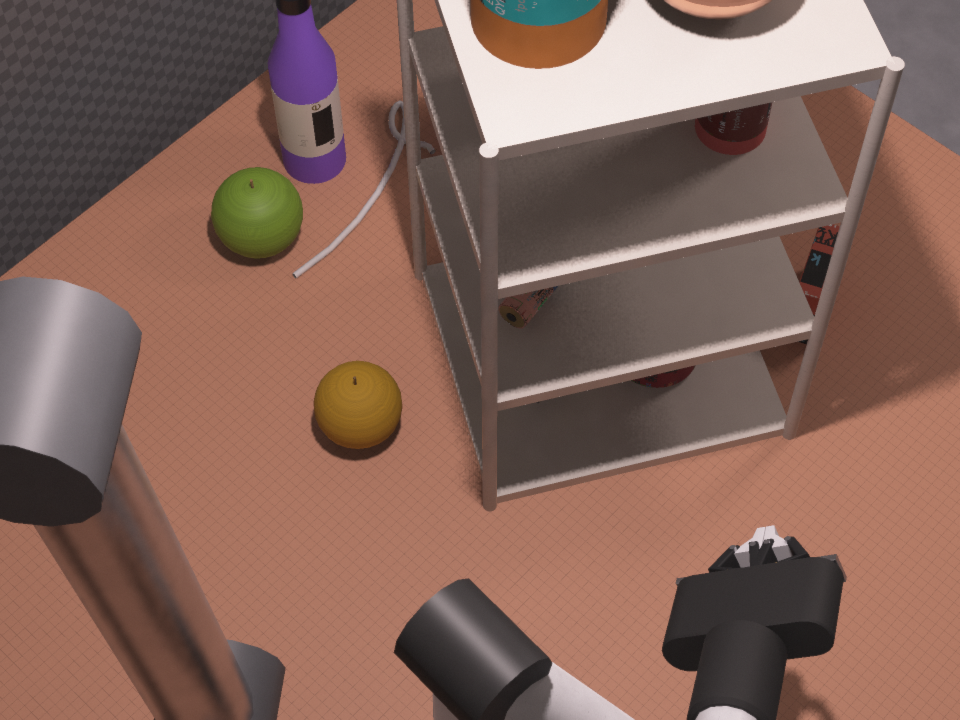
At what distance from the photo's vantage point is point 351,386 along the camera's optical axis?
149.5 centimetres

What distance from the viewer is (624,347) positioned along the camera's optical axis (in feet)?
4.583

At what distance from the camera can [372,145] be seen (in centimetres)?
171.6

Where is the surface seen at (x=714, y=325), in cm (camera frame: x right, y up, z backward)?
(18.3, 2.7, -140.7)

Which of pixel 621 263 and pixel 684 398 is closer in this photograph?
pixel 621 263

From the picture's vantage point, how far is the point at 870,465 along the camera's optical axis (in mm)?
1532

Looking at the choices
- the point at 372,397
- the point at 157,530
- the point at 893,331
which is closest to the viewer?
the point at 157,530

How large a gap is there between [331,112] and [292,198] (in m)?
0.087

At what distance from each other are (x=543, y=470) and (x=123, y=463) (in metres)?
0.664

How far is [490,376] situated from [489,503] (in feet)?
0.672

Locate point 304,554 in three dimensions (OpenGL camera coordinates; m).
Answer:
(-0.145, -0.161, -1.491)

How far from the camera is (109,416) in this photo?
0.843 meters

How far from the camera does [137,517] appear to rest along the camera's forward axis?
92.9 cm

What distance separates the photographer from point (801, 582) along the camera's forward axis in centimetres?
118.5

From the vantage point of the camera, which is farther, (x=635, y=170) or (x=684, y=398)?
(x=684, y=398)

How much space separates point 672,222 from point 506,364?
7.69 inches

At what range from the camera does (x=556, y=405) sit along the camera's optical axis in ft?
5.085
